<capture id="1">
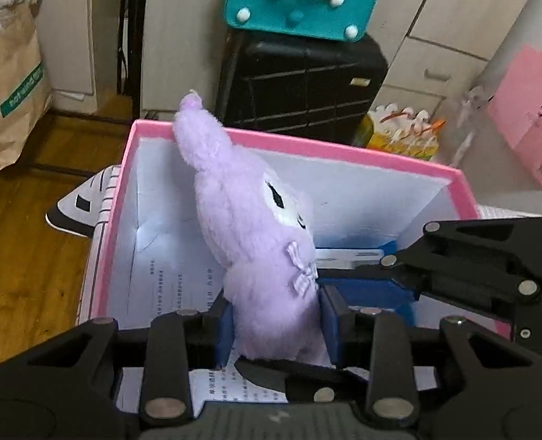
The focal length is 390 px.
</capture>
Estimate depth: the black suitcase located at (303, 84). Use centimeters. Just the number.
78.9
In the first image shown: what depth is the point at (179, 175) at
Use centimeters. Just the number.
21.8
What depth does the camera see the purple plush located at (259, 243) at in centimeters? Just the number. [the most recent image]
14.6
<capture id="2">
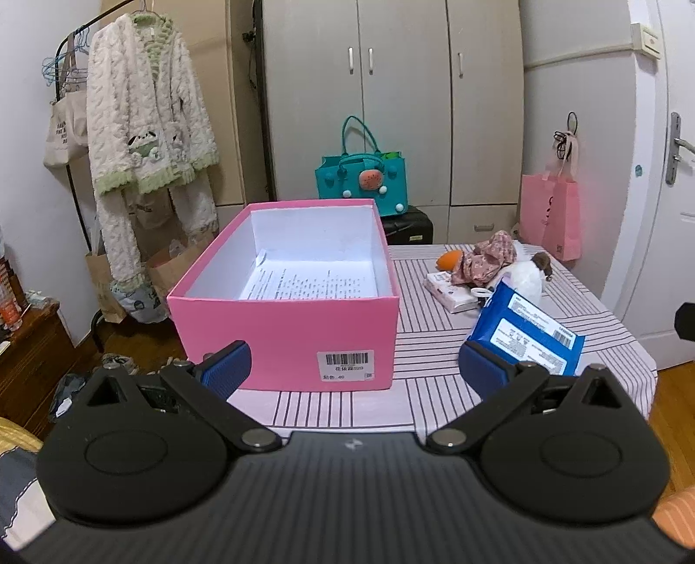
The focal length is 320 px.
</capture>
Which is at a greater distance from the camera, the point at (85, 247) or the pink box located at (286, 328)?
point at (85, 247)
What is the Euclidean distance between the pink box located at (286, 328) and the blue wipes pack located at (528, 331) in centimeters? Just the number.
23.6
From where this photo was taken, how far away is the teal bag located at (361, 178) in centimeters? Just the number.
100.4
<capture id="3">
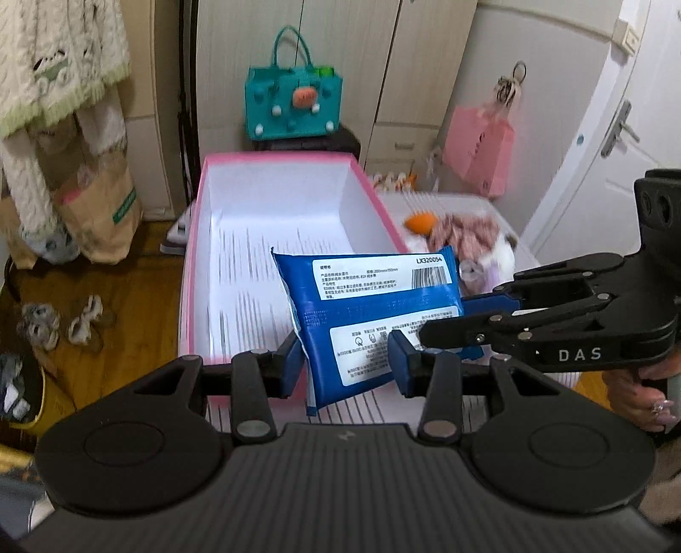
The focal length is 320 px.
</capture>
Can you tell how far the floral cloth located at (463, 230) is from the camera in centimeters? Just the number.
42.3
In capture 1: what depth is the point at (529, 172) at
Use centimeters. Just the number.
82.8
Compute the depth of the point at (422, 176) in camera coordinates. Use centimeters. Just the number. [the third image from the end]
23.3
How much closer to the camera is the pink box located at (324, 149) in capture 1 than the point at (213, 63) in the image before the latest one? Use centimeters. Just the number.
83.2
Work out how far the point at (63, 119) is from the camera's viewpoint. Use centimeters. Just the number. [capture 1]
111.6
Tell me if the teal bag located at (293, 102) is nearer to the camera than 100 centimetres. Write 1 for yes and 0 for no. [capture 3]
1
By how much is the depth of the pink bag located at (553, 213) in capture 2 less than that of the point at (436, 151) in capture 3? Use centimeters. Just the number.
39.1
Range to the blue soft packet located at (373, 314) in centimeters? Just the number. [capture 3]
15.7
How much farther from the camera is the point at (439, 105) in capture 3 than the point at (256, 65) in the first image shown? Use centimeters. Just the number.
49.9
